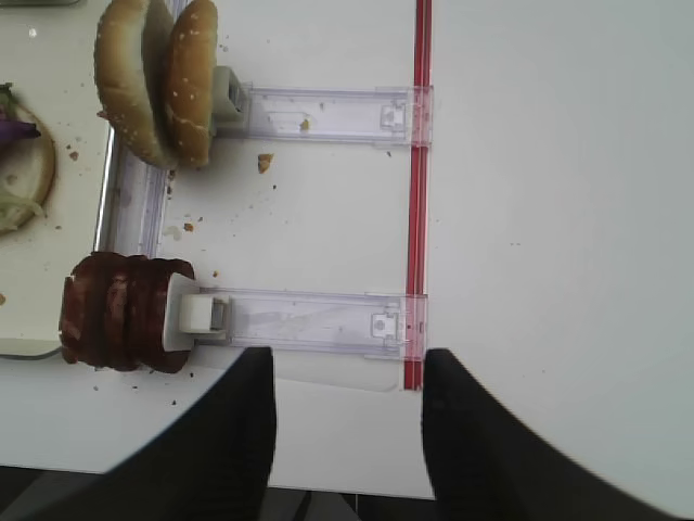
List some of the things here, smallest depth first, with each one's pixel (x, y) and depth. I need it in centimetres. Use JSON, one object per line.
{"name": "bread bun half", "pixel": [132, 38], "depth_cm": 25.0}
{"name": "bread bun half", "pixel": [191, 56], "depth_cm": 25.6}
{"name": "white plastic pusher block", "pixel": [198, 314], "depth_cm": 27.3}
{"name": "red strip", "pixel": [413, 371], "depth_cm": 30.5}
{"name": "purple onion piece", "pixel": [10, 130], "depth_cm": 30.6}
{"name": "clear plastic dispenser rail", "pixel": [390, 327], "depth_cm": 31.0}
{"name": "bread bun half", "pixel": [27, 166], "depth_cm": 32.1}
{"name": "brown crumb", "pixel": [265, 161], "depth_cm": 33.4}
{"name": "clear plastic dispenser rail", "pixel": [383, 116], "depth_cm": 33.6}
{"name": "beige tray", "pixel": [46, 53], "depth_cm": 35.4}

